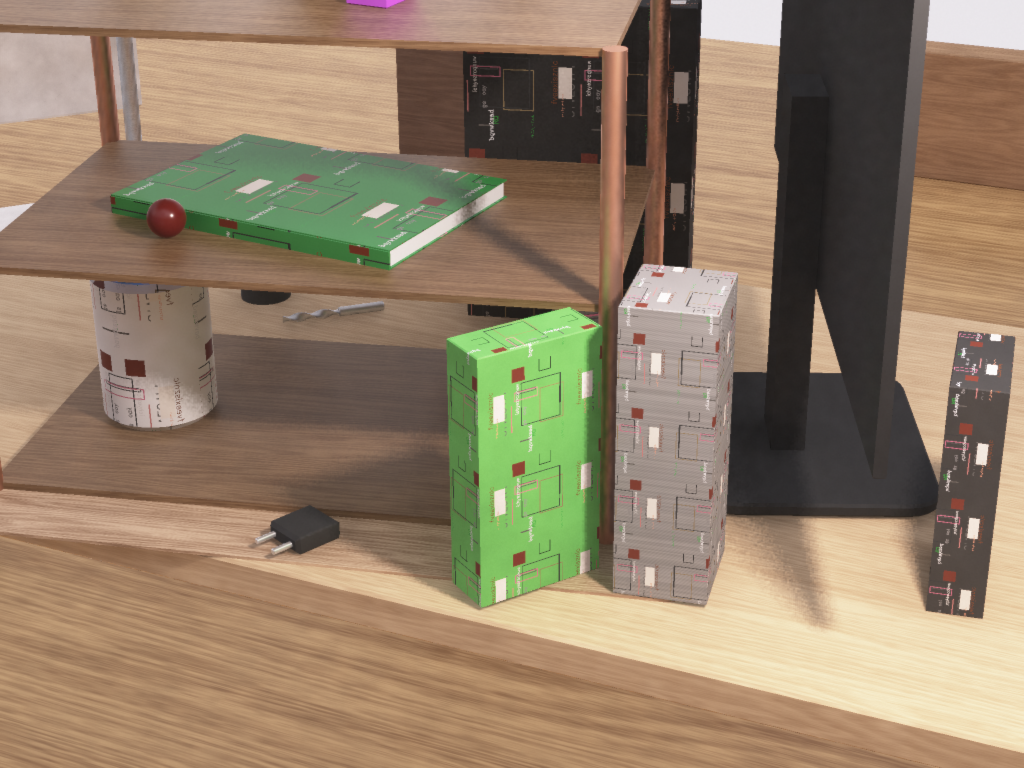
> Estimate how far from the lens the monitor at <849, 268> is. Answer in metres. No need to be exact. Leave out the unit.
1.2
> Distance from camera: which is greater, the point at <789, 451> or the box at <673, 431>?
point at <789, 451>
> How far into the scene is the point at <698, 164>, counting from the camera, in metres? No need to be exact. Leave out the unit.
4.8
